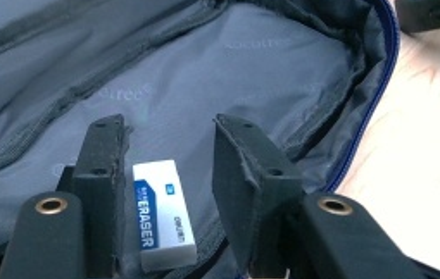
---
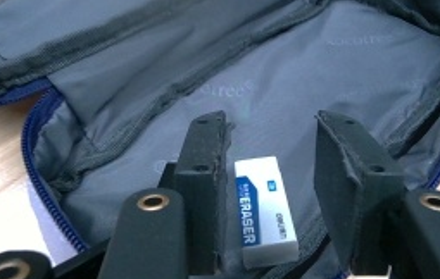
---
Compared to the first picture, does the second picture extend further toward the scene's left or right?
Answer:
left
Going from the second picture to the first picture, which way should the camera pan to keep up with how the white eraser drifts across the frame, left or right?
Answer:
left
